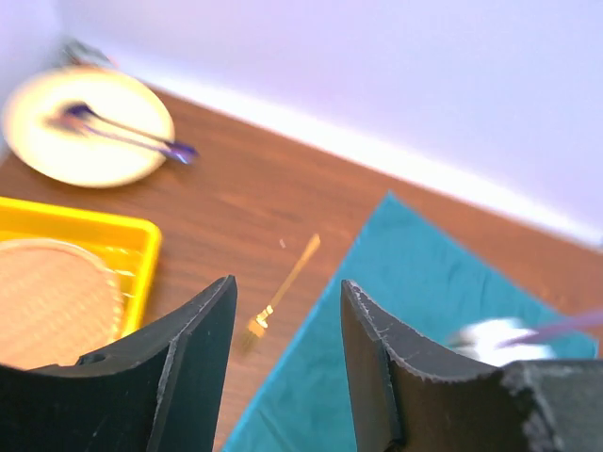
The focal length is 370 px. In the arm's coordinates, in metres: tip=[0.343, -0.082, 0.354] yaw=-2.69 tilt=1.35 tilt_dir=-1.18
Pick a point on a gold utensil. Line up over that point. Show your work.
Gold utensil: at (252, 334)
Spot straight below the gripper: (213, 380)
Offset right in the picture: about 0.043 m
Offset up in the picture: about 0.057 m
Picture right, in the arm's axes = (cos(yaw), sin(yaw)) = (cos(-2.69), sin(-2.69)) = (-0.900, -0.436)
Picture up, in the arm's axes = (-sin(yaw), cos(yaw)) = (0.436, -0.900)
Move = offset right * picture right + offset up * picture up = 0.043 * (-0.900, -0.436) + 0.057 * (0.436, -0.900) = (-0.014, -0.070) m
New position = tip + move = (0.343, -0.082) + (-0.014, -0.070) = (0.329, -0.152) m
Length of the move = sqrt((-0.014)^2 + (-0.070)^2) = 0.071 m
Lined up already (within 0.02 m)? 0.071 >= 0.02, so no
